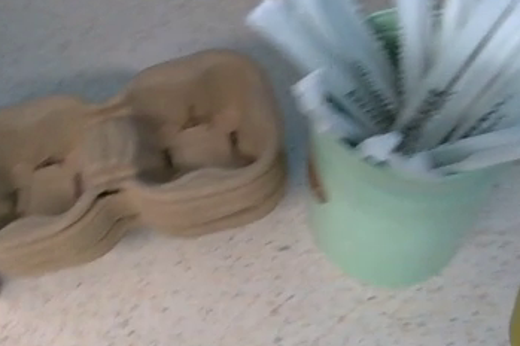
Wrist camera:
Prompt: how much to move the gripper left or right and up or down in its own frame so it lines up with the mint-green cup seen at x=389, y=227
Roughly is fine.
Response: 9cm right and 13cm down.

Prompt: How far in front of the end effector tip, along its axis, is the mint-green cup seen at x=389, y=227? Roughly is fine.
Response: 18cm.

